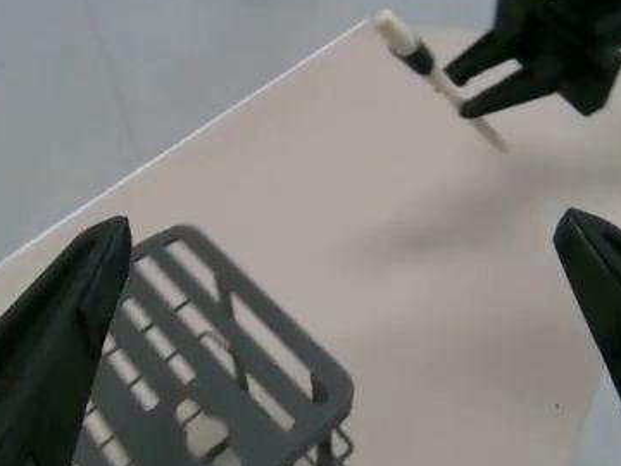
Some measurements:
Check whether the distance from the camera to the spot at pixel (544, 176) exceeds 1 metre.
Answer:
No.
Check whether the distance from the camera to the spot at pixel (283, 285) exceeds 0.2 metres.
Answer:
Yes.
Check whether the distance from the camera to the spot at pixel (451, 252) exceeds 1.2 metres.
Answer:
No.
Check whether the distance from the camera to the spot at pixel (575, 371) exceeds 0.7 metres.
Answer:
No.
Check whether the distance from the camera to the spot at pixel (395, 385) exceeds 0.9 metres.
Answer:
No.
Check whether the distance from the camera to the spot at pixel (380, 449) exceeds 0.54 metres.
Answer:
No.
